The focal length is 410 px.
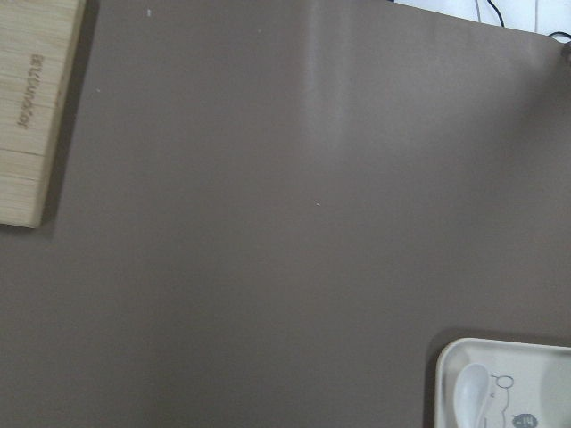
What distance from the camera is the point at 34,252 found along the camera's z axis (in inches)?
14.61

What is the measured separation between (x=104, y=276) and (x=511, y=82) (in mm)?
481

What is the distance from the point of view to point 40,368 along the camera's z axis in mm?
360

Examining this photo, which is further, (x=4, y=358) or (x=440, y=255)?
(x=440, y=255)

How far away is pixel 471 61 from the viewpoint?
1.536 ft

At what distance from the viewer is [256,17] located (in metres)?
0.43

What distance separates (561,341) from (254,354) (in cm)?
32.7

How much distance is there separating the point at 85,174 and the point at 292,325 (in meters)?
0.24

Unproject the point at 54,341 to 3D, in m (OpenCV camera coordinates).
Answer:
(-0.203, 0.110, 0.364)

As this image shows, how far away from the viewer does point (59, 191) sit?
38.2 centimetres

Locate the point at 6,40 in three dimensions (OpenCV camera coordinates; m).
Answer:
(-0.255, -0.161, 0.376)

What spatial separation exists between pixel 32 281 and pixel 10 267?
23 millimetres

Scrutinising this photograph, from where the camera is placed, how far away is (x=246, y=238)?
403 millimetres

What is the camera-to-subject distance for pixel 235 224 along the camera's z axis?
1.321 ft

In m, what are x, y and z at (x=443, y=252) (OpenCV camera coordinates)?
(0.165, 0.038, 0.433)

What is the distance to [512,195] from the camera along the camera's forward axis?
1.490 feet

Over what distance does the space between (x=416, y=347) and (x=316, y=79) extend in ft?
0.96

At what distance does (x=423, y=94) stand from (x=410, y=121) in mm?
35

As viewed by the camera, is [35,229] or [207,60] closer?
[35,229]

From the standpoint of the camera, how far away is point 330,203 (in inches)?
16.55

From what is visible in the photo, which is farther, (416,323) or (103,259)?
(416,323)
